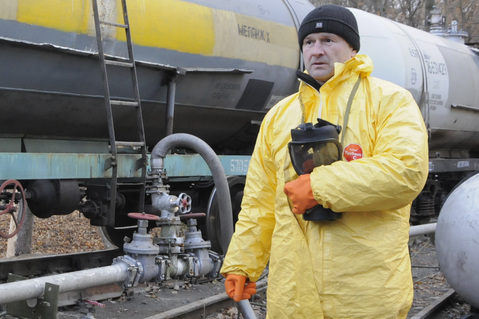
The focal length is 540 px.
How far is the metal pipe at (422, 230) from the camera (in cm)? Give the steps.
Edges: (409, 231), (436, 228)
True size: about 31.1 cm
Apparent size = sqrt((436 - 409)^2 + (231 - 228)^2) = 27 px
Distance from the camera = focal length * true size / apparent size = 540 * 31.1 / 27 = 622.0 cm
